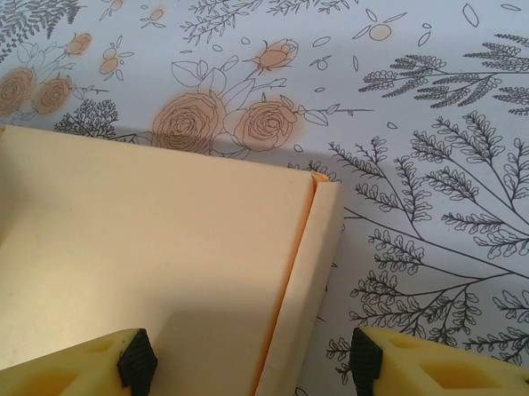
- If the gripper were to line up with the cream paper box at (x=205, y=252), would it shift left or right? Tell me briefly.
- Left, I think.
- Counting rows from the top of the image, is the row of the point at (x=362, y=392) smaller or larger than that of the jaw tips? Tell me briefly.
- The row number is larger for the point at (x=362, y=392).
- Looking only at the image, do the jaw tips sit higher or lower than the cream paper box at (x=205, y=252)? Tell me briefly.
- In the image, the jaw tips appear lower than the cream paper box at (x=205, y=252).
